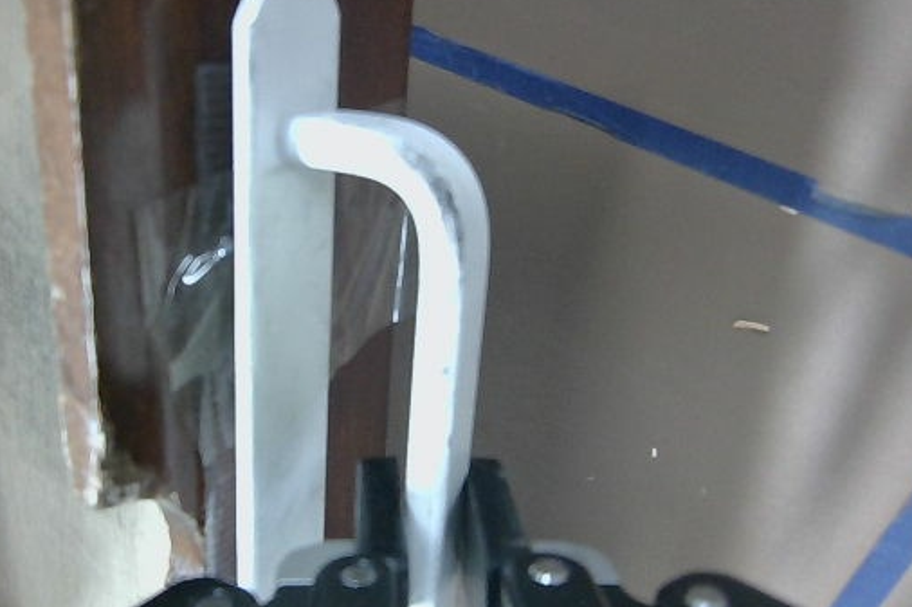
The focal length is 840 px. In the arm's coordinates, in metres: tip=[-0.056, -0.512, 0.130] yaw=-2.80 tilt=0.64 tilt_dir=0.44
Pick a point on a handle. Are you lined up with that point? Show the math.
Handle: at (438, 341)
Spot straight below the gripper: (668, 336)
Gap right in the picture ≈ 0.014 m, after correcting for the viewing angle (in raw pixels, the point is left of the landing spot)
Gap up in the picture ≈ 0.041 m
Picture right, in the arm's axes = (cos(yaw), sin(yaw)) = (cos(-2.80), sin(-2.80)) = (-0.942, -0.335)
Picture up, in the arm's axes = (-sin(yaw), cos(yaw)) = (0.335, -0.942)
Move = gap right * picture right + gap up * picture up = 0.014 * (-0.942, -0.335) + 0.041 * (0.335, -0.942) = (0.001, -0.043) m
Goal = tip + move = (-0.056, -0.512) + (0.001, -0.043) = (-0.055, -0.555) m
Distance to move = sqrt(0.001^2 + (-0.043)^2) = 0.043 m
Lined up (within 0.02 m)? 0.043 >= 0.02, so no
